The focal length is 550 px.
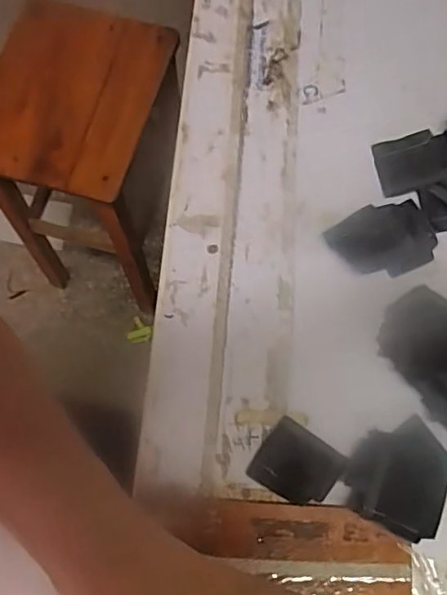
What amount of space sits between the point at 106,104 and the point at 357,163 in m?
0.555

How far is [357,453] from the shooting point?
0.354m

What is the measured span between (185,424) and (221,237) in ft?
0.483

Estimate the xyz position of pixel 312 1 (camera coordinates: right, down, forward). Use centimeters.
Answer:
(8.0, -25.7, 53.3)

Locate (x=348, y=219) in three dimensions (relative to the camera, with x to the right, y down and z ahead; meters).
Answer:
(0.095, -0.057, 0.427)

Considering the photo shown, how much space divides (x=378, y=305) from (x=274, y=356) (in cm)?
8.7

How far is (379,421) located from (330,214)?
16.4 centimetres

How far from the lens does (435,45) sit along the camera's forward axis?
500 mm

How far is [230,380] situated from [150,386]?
0.056m

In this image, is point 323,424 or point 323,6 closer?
point 323,424

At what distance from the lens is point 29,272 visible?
131.0 centimetres

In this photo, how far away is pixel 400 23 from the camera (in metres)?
0.515

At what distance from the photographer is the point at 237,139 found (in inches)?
18.61

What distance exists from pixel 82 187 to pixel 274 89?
41.2 cm

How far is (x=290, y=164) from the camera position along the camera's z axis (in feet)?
1.514

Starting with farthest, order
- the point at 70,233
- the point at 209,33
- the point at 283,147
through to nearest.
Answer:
the point at 70,233 > the point at 209,33 > the point at 283,147

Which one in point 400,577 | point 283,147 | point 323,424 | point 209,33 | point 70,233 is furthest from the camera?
point 70,233

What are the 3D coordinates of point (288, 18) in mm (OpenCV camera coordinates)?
(57, -238, 523)

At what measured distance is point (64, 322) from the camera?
1.257 m

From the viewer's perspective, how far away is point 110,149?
2.782 feet

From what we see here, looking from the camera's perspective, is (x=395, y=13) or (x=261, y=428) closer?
(x=261, y=428)

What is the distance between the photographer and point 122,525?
0.561 feet

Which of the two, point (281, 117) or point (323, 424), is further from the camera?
point (281, 117)
